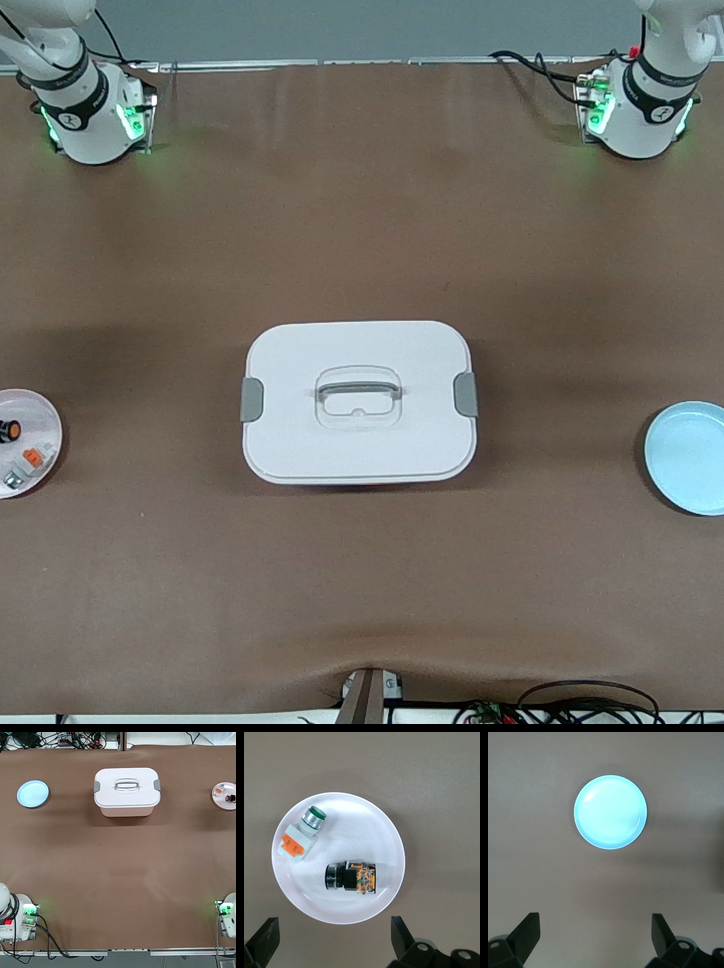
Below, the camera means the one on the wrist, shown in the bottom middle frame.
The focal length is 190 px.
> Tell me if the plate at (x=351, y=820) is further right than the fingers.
yep
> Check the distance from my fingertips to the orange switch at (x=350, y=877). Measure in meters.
0.088 m
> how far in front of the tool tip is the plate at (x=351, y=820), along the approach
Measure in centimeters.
10.4 cm
